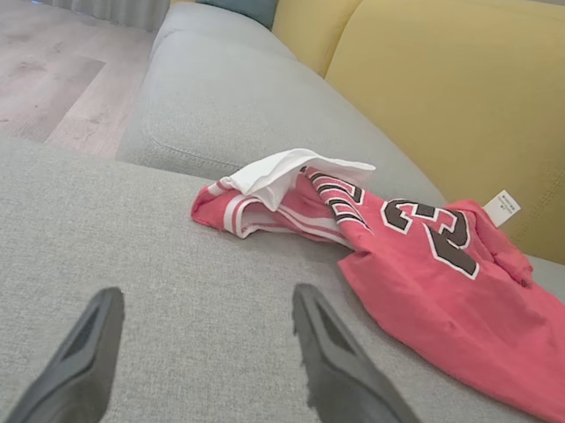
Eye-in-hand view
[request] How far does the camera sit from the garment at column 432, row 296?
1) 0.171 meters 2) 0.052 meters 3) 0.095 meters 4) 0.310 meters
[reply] 4) 0.310 meters
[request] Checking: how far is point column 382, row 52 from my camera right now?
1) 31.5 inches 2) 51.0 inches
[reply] 2) 51.0 inches
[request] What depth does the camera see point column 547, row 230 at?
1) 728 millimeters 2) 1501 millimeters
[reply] 1) 728 millimeters
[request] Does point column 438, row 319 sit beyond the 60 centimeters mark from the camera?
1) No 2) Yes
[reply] 1) No
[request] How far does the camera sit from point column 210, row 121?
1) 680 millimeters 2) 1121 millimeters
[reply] 1) 680 millimeters
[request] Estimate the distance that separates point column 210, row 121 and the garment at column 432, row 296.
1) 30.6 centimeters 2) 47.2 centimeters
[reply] 2) 47.2 centimeters
